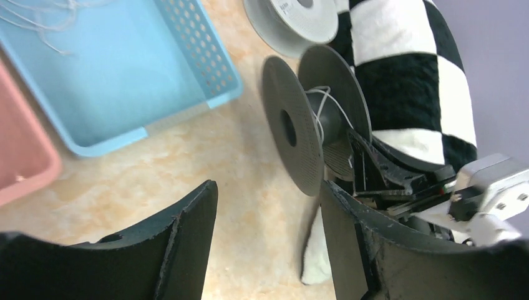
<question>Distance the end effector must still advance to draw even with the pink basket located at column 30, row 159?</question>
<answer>Around 8.5 centimetres.</answer>
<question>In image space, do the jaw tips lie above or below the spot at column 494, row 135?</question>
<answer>Below.</answer>
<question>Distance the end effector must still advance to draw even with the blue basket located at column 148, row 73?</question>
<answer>Around 23.6 centimetres.</answer>
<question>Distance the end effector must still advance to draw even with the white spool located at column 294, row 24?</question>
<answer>Around 40.2 centimetres.</answer>
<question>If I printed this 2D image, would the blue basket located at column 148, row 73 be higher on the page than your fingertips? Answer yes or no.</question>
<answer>Yes.</answer>
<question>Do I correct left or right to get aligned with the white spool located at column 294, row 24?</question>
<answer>Right.</answer>
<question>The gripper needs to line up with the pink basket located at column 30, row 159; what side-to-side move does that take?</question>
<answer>24.2 centimetres left.</answer>
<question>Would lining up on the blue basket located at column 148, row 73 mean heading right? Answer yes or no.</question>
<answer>No.</answer>
